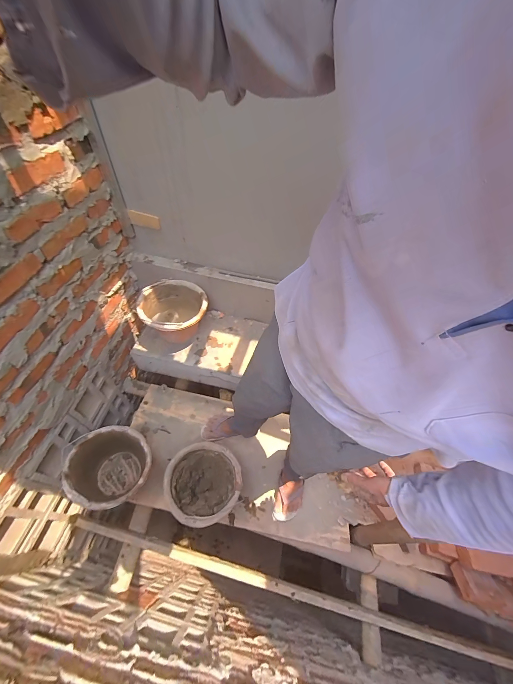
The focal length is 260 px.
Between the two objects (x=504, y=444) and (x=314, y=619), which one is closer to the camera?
(x=504, y=444)

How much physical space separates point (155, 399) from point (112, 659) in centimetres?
78.1

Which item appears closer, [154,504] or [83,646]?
[83,646]

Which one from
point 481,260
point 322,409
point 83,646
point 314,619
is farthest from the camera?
point 314,619

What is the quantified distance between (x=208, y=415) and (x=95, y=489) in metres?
0.462

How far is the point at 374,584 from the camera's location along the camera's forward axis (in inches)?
38.82

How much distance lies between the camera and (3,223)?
1.860 feet

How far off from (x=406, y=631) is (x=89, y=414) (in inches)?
50.39

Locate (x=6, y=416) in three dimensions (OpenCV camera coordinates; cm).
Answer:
(-63.3, 18.8, 66.4)

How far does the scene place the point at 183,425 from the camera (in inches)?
44.08

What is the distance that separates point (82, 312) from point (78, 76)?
0.824 meters

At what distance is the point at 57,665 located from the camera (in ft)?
1.357

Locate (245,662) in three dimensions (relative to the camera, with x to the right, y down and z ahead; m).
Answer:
(-0.026, 0.735, 0.601)

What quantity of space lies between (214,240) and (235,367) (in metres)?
0.463

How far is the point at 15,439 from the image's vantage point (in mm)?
700

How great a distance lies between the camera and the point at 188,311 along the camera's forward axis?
1009mm

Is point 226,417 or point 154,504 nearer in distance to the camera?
point 154,504

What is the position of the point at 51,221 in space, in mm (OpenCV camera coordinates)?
(-527, -310, 674)

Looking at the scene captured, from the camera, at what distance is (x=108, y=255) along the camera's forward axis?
90.5 centimetres

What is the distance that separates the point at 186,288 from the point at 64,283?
417 mm

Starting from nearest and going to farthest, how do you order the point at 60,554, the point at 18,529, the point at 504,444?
1. the point at 504,444
2. the point at 18,529
3. the point at 60,554

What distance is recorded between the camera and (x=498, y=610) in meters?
0.814

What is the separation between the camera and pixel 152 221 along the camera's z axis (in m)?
0.915
